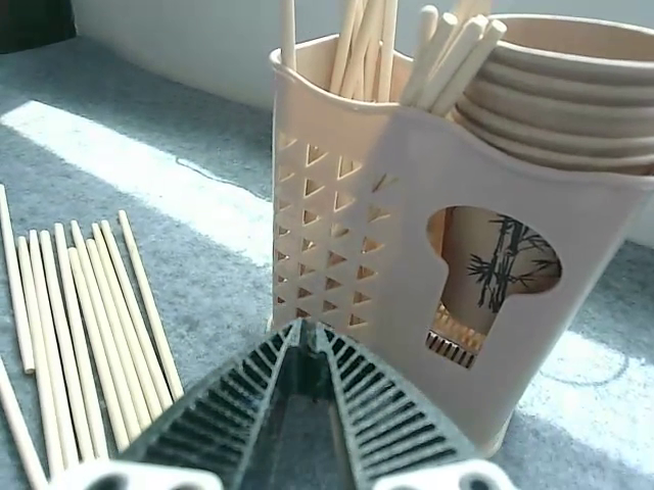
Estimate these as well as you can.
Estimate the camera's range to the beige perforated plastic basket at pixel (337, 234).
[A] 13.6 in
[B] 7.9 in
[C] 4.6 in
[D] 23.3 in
B

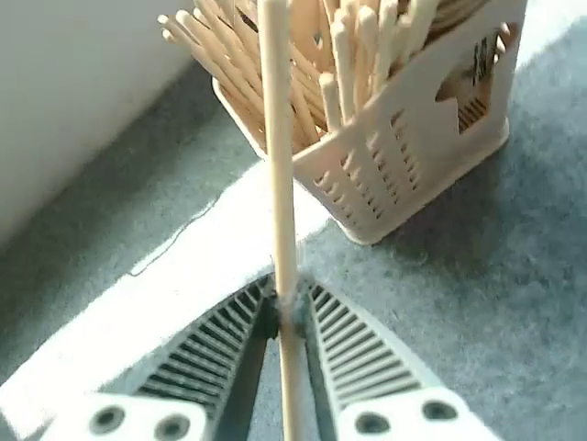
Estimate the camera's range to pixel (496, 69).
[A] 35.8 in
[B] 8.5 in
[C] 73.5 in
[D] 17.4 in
B

